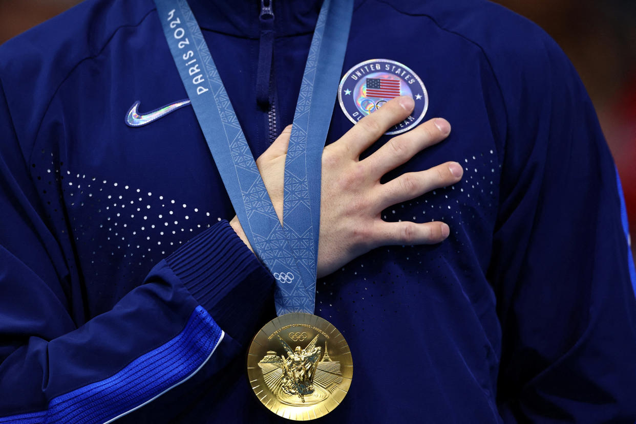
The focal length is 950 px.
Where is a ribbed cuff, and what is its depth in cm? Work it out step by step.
Position in the image: (225, 279)
Edge pixels: (196, 237), (257, 329)
Apparent span = sqrt((257 - 196)^2 + (329 - 237)^2) = 110 px
Actual span: about 8.7 cm
Depth = focal length * actual span / apparent span = 950 * 8.7 / 110 = 75.1 cm
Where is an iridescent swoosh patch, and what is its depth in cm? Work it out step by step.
Position in the image: (151, 114)
Edge pixels: (125, 119), (189, 102)
Apparent span = sqrt((189 - 125)^2 + (119 - 102)^2) = 66 px
Actual span: about 5.6 cm
Depth = focal length * actual span / apparent span = 950 * 5.6 / 66 = 80.6 cm
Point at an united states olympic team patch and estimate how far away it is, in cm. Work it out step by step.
Position in the image: (381, 91)
Edge pixels: (339, 85), (428, 97)
Apparent span = sqrt((428 - 339)^2 + (97 - 85)^2) = 90 px
Actual span: about 7.7 cm
Depth = focal length * actual span / apparent span = 950 * 7.7 / 90 = 81.3 cm
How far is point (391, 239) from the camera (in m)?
0.77
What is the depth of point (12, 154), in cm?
78.9
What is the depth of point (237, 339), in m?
0.75
